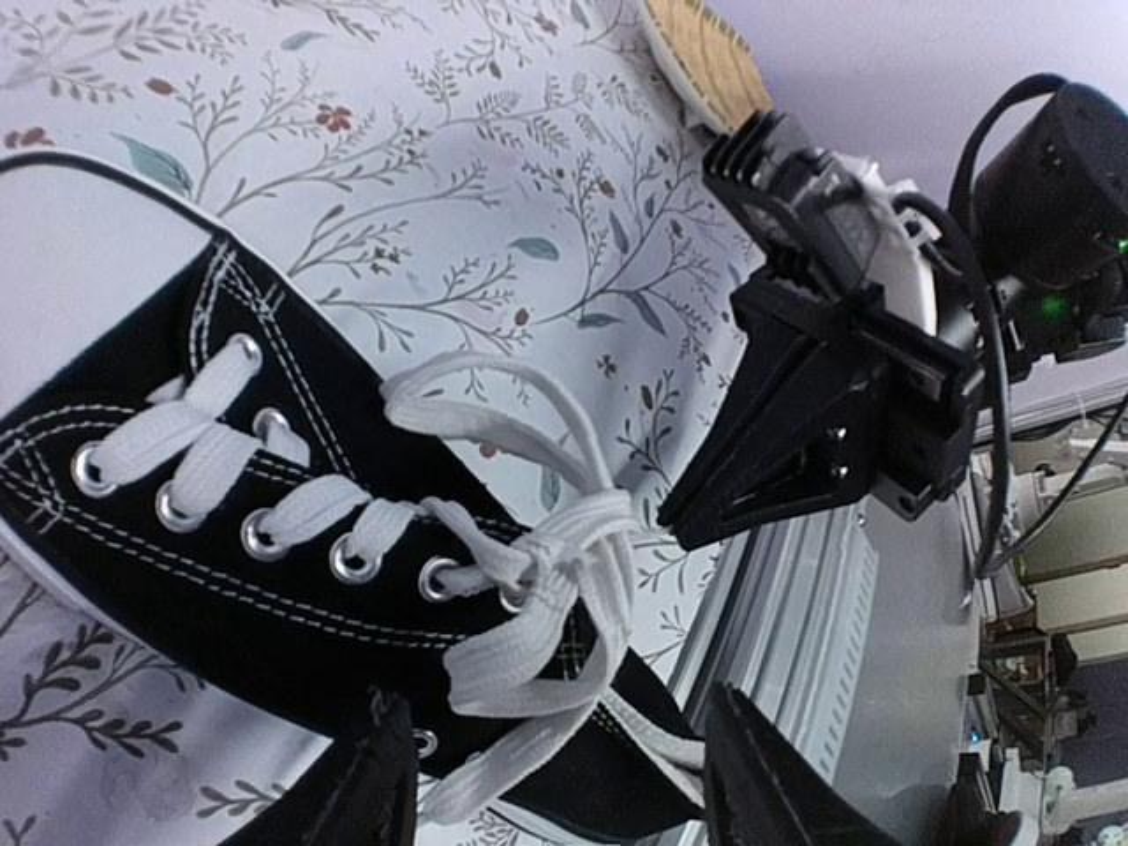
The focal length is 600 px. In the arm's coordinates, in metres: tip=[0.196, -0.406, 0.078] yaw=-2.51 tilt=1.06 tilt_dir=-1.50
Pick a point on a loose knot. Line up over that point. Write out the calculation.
Loose knot: at (564, 547)
Where the gripper would land: (497, 710)
Error right in the image ≈ 0.006 m
Error up in the image ≈ 0.032 m
Image right, in the arm's axes = (cos(yaw), sin(yaw)) = (cos(-2.51), sin(-2.51)) = (-0.807, -0.590)
Image up, in the arm's axes = (-sin(yaw), cos(yaw)) = (0.590, -0.807)
Move = error right × image right + error up × image up = 0.006 × (-0.807, -0.590) + 0.032 × (0.590, -0.807) = (0.014, -0.029) m
Target = tip + move = (0.196, -0.406) + (0.014, -0.029) = (0.210, -0.435) m
Length of the move = √(0.014² + (-0.029)²) = 0.032 m
Lined up before moving (within 0.02 m)? 0.032 ≥ 0.02, so no
